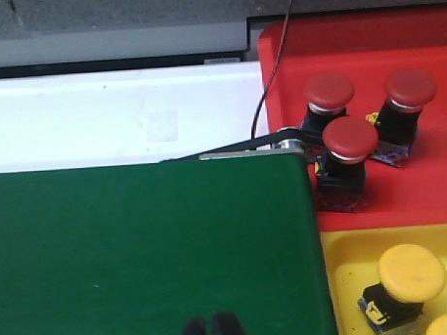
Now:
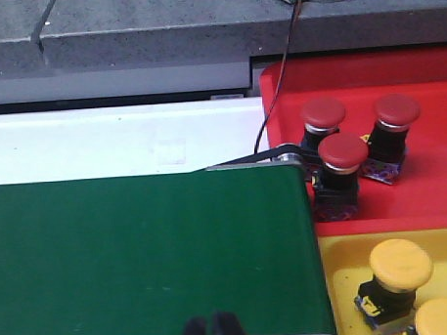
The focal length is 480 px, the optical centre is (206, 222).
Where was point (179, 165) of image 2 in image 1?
[171, 142]
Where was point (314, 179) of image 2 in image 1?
[317, 165]
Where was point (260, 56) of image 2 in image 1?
[259, 16]
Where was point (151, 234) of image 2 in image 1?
[141, 235]
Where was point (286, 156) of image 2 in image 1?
[287, 143]
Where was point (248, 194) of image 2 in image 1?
[247, 188]
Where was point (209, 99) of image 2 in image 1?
[203, 63]
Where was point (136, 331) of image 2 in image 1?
out of view
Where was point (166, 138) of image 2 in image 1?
[156, 109]
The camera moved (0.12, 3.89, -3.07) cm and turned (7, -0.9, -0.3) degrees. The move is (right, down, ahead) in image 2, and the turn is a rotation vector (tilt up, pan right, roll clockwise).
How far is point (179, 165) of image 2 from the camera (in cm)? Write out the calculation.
In image 1: (171, 142)
Lens distortion: small
Corrected for the turn = (171, 142) rotated by (-7, 0.9, 0.3) degrees = (179, 201)
Shift in y = 201 - 165 = 36 px
Pixels from centre = 201 - 222 = -21 px
Depth = (focal length * move down - pixels from centre * move ahead) / shift = (480 * 3.89 - (-21) * (-3.07)) / 36 = (1867.2 - 64.47) / 36 = 1802.73 / 36 = 50.1 cm
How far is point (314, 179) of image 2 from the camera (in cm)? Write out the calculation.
In image 1: (317, 165)
Lens distortion: small
Corrected for the turn = (317, 165) rotated by (-7, 0.9, 0.3) degrees = (324, 224)
Shift in y = 224 - 179 = 45 px
Pixels from centre = 224 - 222 = 2 px
Depth = (focal length * move down - pixels from centre * move ahead) / shift = (480 * 3.89 - 2 * (-3.07)) / 45 = (1867.2 - (-6.14)) / 45 = 1873.34 / 45 = 41.6 cm
